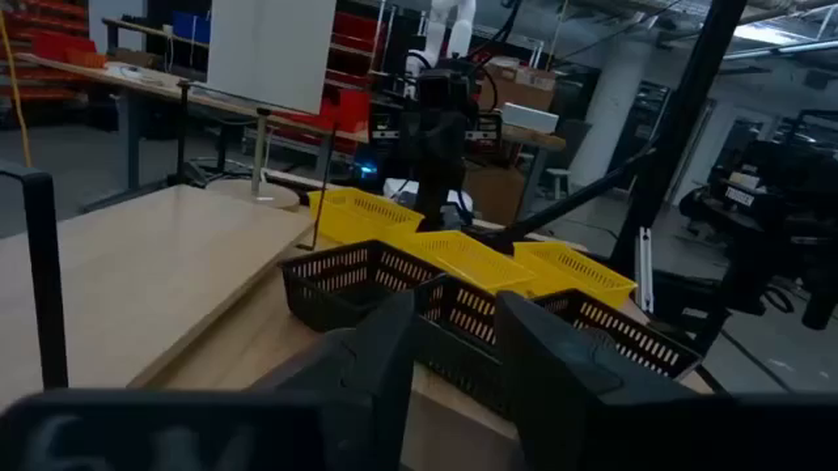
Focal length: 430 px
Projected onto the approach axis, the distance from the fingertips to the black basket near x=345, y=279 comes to 14.5in.
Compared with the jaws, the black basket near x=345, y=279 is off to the left.
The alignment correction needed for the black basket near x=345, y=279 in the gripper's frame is 4.1in to the left and 6.5in down.
